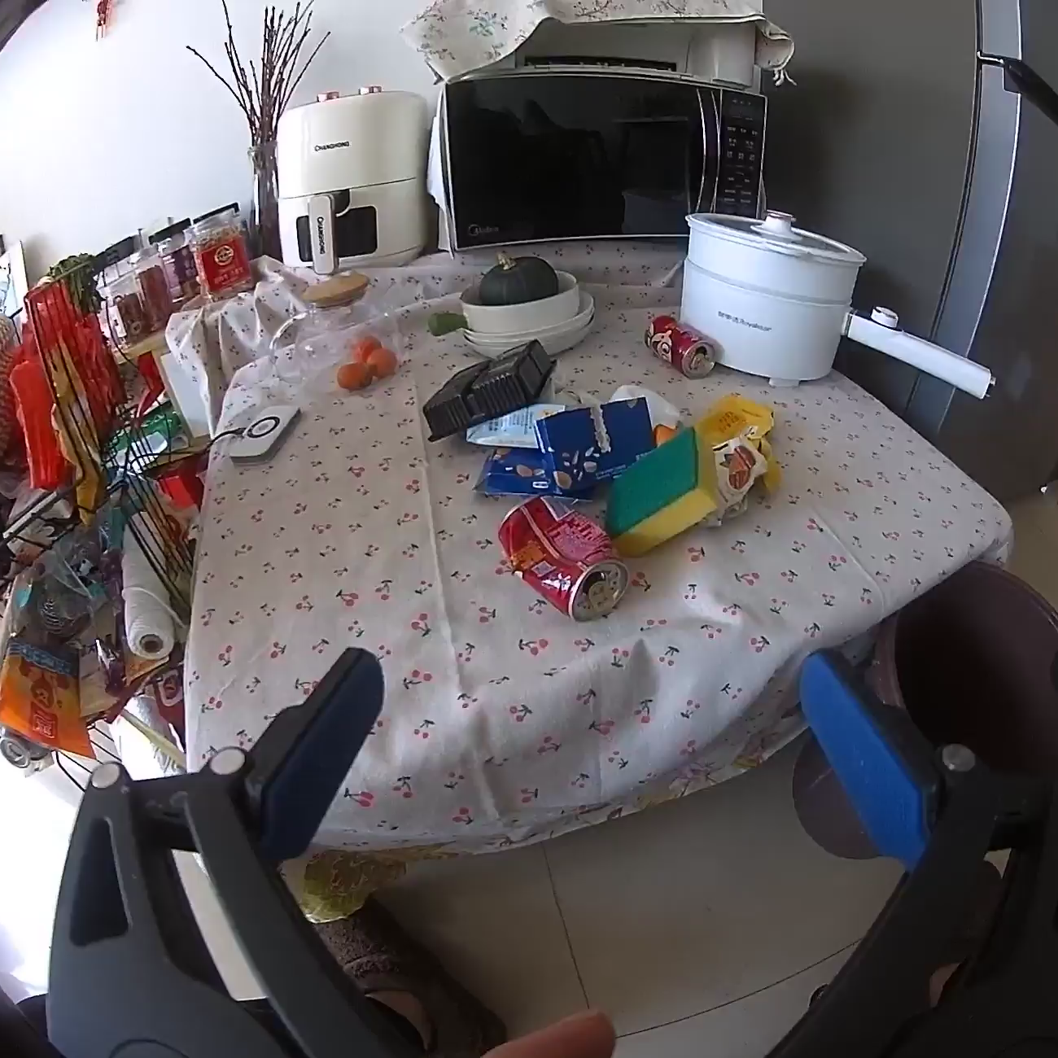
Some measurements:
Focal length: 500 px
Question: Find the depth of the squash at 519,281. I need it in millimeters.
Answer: 553 millimeters

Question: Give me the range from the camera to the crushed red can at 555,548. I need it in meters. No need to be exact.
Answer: 0.33 meters

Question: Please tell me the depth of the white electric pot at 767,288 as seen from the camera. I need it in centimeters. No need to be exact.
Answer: 49 centimeters

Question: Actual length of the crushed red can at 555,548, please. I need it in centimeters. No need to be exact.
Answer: 9 centimeters

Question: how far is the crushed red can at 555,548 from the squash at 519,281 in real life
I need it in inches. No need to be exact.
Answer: 15 inches

